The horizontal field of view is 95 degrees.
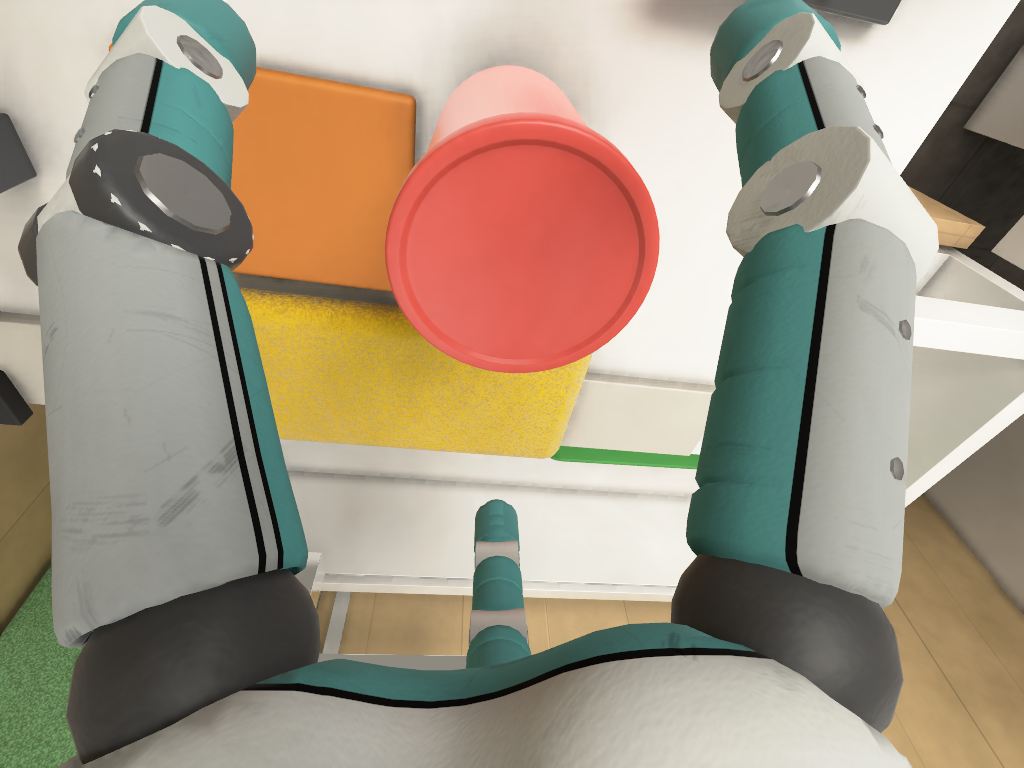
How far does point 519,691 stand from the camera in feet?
0.126

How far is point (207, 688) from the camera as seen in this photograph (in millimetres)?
36

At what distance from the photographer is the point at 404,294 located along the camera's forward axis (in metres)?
0.167

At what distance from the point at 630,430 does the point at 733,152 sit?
0.832 ft

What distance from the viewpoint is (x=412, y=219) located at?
0.151 metres

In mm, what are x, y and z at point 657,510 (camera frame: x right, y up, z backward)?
(456, -397, -1474)

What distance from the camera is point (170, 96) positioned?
0.208 ft

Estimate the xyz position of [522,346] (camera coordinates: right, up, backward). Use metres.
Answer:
(0.004, 0.015, -0.187)

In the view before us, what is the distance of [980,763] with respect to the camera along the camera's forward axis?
129.1cm

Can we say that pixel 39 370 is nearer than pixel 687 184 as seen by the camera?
No

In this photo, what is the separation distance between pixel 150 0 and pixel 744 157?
0.097m

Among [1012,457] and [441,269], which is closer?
[441,269]

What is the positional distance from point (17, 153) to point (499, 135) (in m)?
0.333

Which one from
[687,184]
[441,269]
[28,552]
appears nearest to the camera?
[441,269]

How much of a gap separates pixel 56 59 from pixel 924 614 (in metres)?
2.350

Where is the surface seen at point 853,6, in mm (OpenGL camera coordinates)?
(180, 199, -248)

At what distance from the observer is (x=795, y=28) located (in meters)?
0.072

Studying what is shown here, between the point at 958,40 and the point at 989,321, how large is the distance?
706 millimetres

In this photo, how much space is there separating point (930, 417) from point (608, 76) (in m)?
1.122

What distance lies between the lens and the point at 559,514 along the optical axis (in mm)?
1402

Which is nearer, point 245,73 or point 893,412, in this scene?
point 893,412

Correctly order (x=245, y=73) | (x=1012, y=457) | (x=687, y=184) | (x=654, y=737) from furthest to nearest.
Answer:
(x=1012, y=457) → (x=687, y=184) → (x=245, y=73) → (x=654, y=737)

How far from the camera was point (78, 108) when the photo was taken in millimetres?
273
